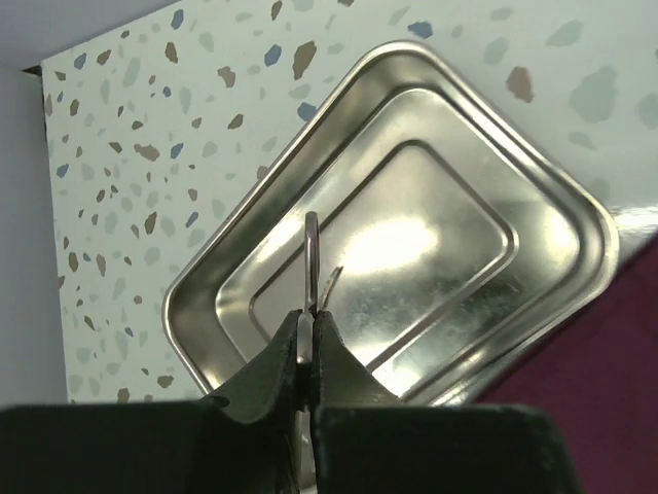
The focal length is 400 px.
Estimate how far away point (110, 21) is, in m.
0.342
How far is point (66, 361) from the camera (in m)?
0.393
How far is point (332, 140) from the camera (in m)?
0.246
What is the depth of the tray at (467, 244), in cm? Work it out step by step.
True size ≈ 17.5 cm
Opposite edges: (268, 175), (492, 379)
Size in pixels = √((492 − 268)² + (379 − 175)²) = 303 px
Distance from the camera = focal length × true size ÷ size in pixels = 400 × 17.5 ÷ 303 = 23.1 cm
